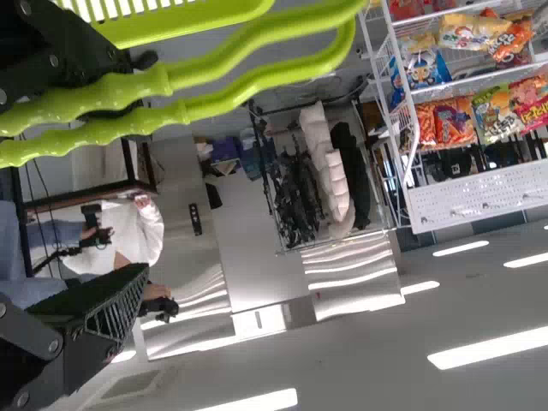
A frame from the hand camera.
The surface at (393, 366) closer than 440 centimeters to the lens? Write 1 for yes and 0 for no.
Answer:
1
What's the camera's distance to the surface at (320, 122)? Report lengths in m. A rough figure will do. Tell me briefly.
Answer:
From where the picture was taken, the surface at (320, 122) is about 3.26 meters away.
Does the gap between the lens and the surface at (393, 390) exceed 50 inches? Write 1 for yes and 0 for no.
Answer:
1
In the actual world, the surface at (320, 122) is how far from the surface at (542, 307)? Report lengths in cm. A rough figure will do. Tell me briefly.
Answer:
The surface at (542, 307) lies at a distance from the surface at (320, 122) of about 298 centimeters.
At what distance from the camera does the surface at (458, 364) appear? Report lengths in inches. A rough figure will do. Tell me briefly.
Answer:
Looking through the camera, the surface at (458, 364) is about 105 inches away.
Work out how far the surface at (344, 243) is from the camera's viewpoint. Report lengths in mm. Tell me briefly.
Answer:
In camera coordinates, the surface at (344, 243) has a depth of 3718 millimeters.
